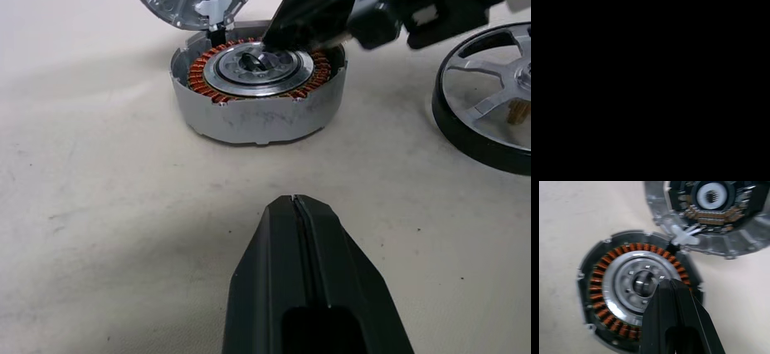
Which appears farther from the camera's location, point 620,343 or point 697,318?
point 620,343

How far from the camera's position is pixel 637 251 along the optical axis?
121 mm

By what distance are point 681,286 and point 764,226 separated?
0.065 meters

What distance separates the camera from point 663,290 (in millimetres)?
75

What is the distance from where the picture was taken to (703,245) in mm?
114

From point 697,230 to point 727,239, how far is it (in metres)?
0.023

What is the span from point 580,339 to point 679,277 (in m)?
0.090

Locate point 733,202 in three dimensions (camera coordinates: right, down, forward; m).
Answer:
(0.051, -0.041, 0.089)

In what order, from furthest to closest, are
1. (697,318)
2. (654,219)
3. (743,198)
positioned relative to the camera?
(654,219) → (743,198) → (697,318)

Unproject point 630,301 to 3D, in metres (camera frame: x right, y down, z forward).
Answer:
(-0.017, 0.024, 0.104)

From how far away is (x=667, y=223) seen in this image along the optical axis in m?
0.116

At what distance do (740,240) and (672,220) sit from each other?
0.052 metres

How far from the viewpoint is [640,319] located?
100 mm

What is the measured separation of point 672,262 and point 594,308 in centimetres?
7.1

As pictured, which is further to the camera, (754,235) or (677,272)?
(677,272)

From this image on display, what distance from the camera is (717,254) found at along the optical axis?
0.114m

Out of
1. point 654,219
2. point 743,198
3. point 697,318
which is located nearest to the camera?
point 697,318

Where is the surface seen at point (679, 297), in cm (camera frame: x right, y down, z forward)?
(1.3, 1.4, 6.8)

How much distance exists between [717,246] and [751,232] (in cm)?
2.4

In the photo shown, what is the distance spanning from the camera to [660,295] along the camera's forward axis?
0.235ft

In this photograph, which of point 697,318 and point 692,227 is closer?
point 697,318

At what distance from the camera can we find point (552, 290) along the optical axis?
0.114 m

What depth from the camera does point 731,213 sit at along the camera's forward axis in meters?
0.093
